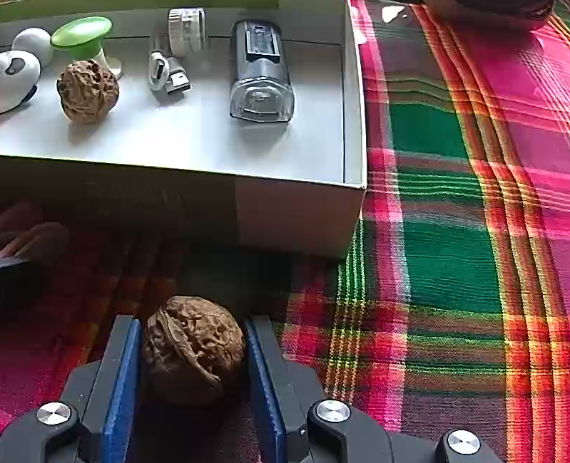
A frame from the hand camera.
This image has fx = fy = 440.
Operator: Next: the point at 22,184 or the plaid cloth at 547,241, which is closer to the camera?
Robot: point at 22,184
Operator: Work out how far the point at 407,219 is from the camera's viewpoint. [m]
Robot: 0.162
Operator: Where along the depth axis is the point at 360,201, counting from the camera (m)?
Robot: 0.126
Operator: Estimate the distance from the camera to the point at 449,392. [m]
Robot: 0.122
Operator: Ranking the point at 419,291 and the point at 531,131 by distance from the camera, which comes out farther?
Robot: point at 531,131
